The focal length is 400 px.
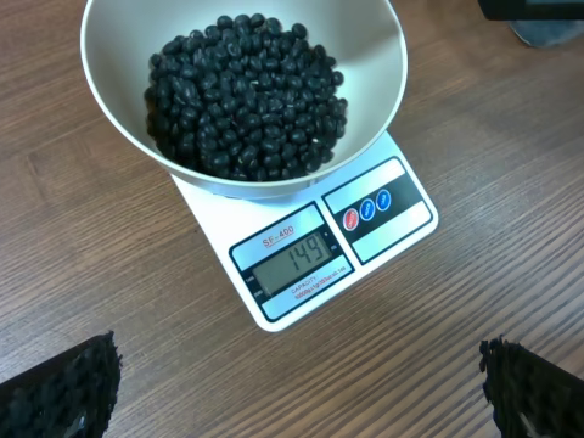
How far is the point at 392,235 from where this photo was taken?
0.907 feet

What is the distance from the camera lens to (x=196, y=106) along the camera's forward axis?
0.761 feet

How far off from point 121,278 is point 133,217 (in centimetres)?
4.2

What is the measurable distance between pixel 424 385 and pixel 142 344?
18.9 centimetres

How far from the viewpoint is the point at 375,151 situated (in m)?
0.286

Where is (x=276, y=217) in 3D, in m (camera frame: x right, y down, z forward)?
(-0.010, -0.001, 0.265)

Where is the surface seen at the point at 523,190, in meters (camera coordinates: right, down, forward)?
(0.194, -0.024, 0.320)

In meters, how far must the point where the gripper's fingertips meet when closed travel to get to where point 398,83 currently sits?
0.165

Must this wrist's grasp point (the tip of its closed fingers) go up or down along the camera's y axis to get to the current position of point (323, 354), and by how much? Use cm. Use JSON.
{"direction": "down", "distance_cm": 5.8}

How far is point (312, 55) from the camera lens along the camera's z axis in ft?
0.896

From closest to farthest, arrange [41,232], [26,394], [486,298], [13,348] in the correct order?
1. [26,394]
2. [13,348]
3. [41,232]
4. [486,298]

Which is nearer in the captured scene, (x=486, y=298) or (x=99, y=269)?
(x=99, y=269)

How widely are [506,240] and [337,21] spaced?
0.687 feet

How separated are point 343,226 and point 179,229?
0.373 ft

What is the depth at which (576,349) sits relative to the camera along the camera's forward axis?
0.939 feet

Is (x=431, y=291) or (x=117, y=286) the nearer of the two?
(x=117, y=286)

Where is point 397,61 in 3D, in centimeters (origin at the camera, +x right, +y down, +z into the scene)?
(5.9, -8.8, 21.8)

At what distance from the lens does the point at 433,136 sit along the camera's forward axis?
1.062 ft

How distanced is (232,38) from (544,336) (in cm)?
31.1

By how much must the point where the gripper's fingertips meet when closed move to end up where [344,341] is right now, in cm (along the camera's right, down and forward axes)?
(3.3, 5.0, 17.4)

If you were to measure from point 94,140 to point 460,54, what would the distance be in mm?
317

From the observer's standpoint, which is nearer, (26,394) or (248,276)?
(26,394)

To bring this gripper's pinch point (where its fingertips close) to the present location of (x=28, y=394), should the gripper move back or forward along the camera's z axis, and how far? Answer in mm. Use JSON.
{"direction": "back", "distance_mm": 27}

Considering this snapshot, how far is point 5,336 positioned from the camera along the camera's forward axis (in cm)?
24.7

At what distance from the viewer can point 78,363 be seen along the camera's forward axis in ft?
0.267

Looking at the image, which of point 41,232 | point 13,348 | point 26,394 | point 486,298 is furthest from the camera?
point 486,298

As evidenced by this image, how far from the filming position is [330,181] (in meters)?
0.275
